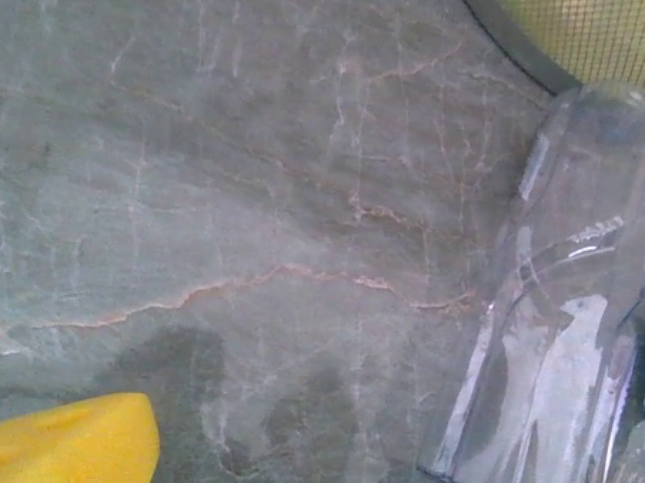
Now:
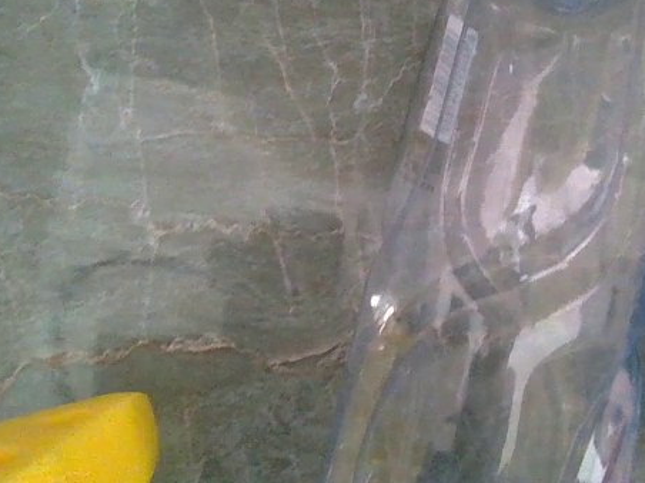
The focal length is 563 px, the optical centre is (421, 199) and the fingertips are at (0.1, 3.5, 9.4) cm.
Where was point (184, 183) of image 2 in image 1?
[380, 187]
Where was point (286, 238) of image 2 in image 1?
[429, 233]
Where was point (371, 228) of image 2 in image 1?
[476, 240]
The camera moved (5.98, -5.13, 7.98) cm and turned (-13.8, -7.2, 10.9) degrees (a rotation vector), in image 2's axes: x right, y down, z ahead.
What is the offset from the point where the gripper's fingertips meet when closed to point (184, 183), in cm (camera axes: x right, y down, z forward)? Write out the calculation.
Match in image 1: (380, 187)
Lens distortion: small
With the camera's turn undone = (380, 187) rotated by (13.8, 7.2, -10.9) degrees = (436, 50)
Shift in x = 436 − 184 = 252 px
Pixels from centre = 436 − 421 = 15 px
Depth = (focal length × move right − pixels from centre × move ahead) / shift = (563 × 5.98 − 15 × 7.98) / 252 = (3366.74 − 119.7) / 252 = 3247.04 / 252 = 12.9 cm
Right of the camera = (x − centre x) × depth / focal length = (184 − 421) × 12.9 / 563 = -5.4 cm
Down from the camera = (y − centre y) × depth / focal length = (183 − 199) × 12.9 / 563 = -0.4 cm
Offset = (right, down, depth) − fingertips = (-5.4, -0.4, 12.9) − (0.1, 3.5, 9.4) = (-5.5, -3.9, 3.5) cm
Between the fingers? no
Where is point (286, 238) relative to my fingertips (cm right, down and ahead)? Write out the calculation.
Match in image 1: (429, 233)
Lens distortion: small
With the camera's turn undone = (429, 233) rotated by (13.8, 7.2, -10.9) degrees = (494, 87)
Shift in x = 494 − 286 = 208 px
Pixels from centre = 494 − 421 = 73 px
Depth = (focal length × move right − pixels from centre × move ahead) / shift = (563 × 5.98 − 73 × 7.98) / 208 = (3366.74 − 582.54) / 208 = 2784.2 / 208 = 13.4 cm
Right of the camera = (x − centre x) × depth / focal length = (286 − 421) × 13.4 / 563 = -3.2 cm
Down from the camera = (y − centre y) × depth / focal length = (238 − 199) × 13.4 / 563 = 0.9 cm
Offset = (right, down, depth) − fingertips = (-3.2, 0.9, 13.4) − (0.1, 3.5, 9.4) = (-3.3, -2.6, 4.0) cm
Between the fingers? no
